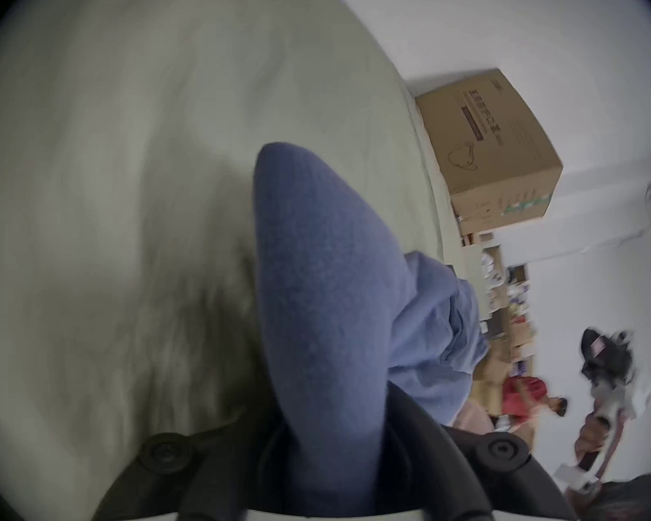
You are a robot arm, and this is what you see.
(1) Seen from the camera, which is farther off, pixel 524,194 or pixel 489,218? Reply in plain English.
Solution: Given pixel 524,194 and pixel 489,218, the farther one from the lens is pixel 489,218.
(2) Could you work out the distance between pixel 516,153 and pixel 524,194? Reply in plain English.
Solution: The direct distance between pixel 516,153 and pixel 524,194 works out to 164 millimeters.
(3) Pixel 496,225 — depth? Reply in plain English.
Solution: Pixel 496,225 appears at a camera distance of 938 millimeters.
(4) Please determine how far apart pixel 496,225 and pixel 523,193 are. Reply in plain English.
Solution: The direct distance between pixel 496,225 and pixel 523,193 works out to 313 millimeters.
